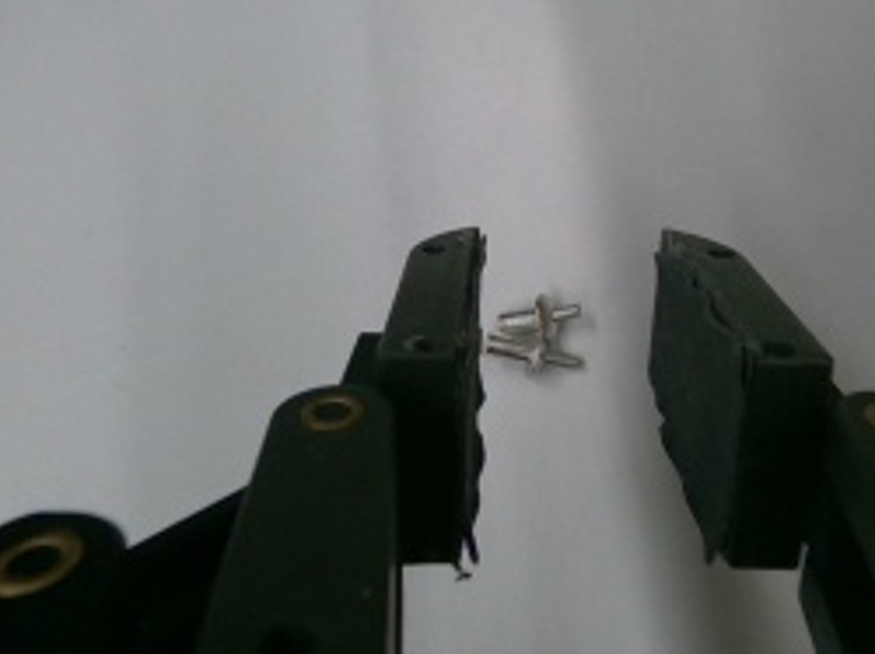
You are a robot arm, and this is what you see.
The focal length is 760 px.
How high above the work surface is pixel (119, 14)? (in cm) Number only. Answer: 0.0
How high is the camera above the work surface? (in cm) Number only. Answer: 15.5
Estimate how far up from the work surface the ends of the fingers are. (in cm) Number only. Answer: 4.6
